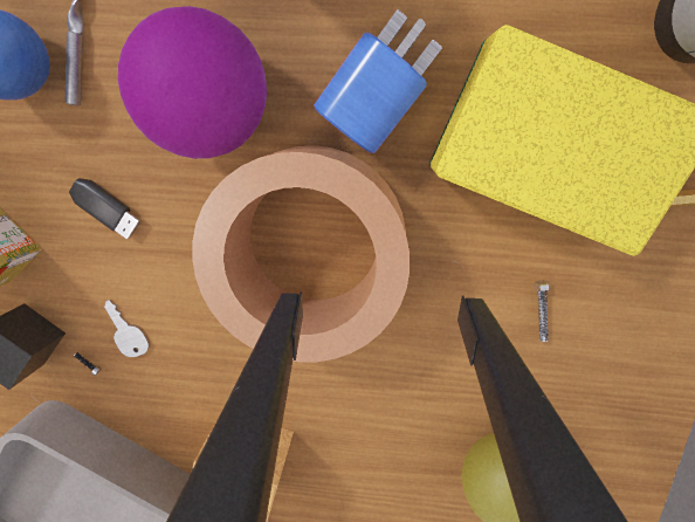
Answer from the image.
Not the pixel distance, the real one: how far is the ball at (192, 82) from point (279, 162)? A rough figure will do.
0.05 meters
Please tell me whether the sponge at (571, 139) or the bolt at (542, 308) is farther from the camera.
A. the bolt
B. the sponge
A
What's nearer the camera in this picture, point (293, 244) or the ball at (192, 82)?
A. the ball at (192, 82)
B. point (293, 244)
A
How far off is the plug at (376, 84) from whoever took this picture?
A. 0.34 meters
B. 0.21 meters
B
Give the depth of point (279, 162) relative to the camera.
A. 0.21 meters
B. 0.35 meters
A
